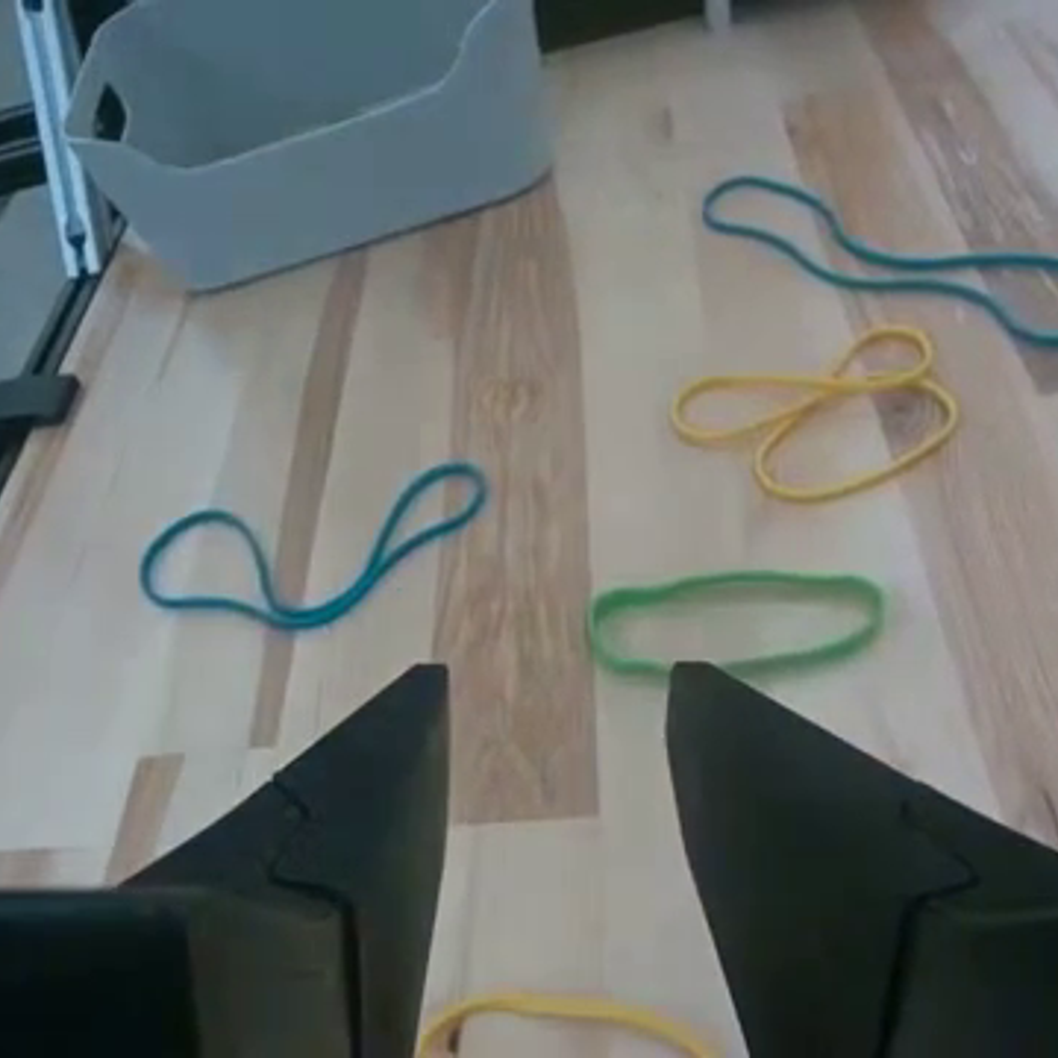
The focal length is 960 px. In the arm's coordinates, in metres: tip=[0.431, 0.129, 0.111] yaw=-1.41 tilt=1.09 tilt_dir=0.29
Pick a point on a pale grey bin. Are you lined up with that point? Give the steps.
Pale grey bin: at (371, 148)
Going straight down, the gripper lands at: (669, 996)
Offset right in the picture: about -0.070 m
Offset up in the picture: about 0.296 m
Picture right, in the arm's axes = (cos(yaw), sin(yaw)) = (cos(-1.41), sin(-1.41)) = (0.160, -0.987)
Picture up, in the arm's axes = (-sin(yaw), cos(yaw)) = (0.987, 0.160)
Move = offset right * picture right + offset up * picture up = -0.070 * (0.160, -0.987) + 0.296 * (0.987, 0.160) = (0.281, 0.116) m
Goal = tip + move = (0.431, 0.129) + (0.281, 0.116) = (0.712, 0.245) m
Length of the move = sqrt(0.281^2 + 0.116^2) = 0.304 m
Lined up (within 0.02 m)? 0.304 >= 0.02, so no
